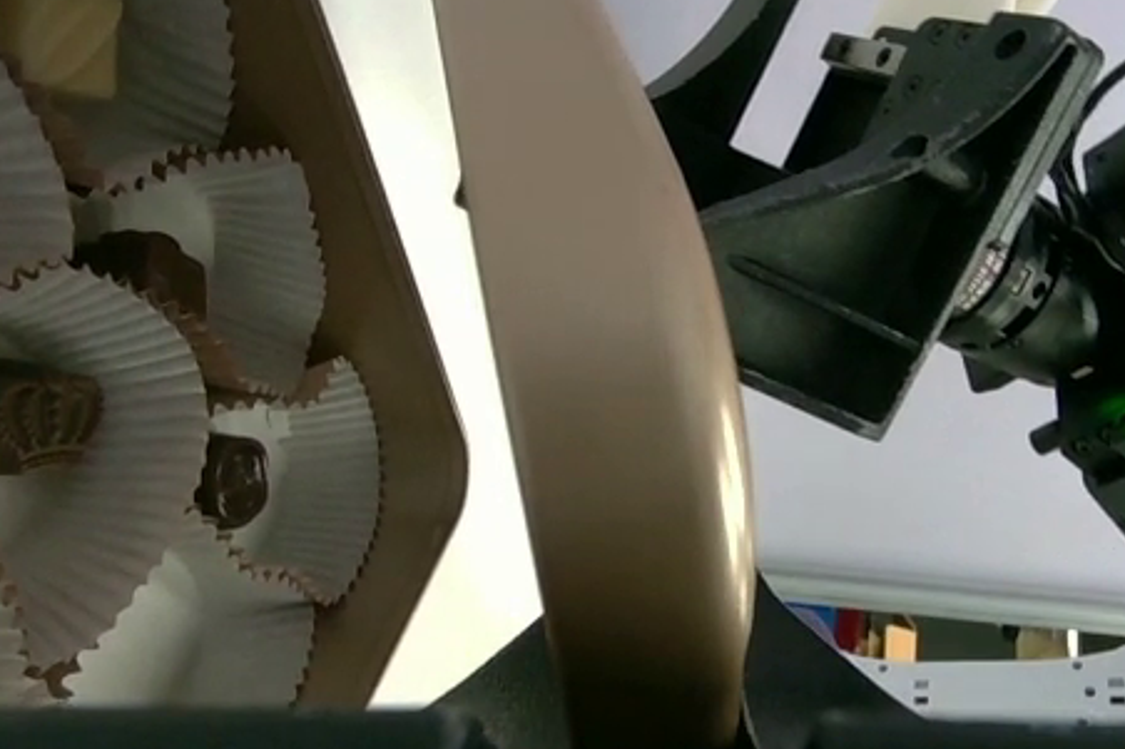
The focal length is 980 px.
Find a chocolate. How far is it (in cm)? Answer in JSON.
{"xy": [18, 416], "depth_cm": 18.8}
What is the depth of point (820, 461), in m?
0.893
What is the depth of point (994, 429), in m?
0.827
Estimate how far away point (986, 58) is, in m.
0.217
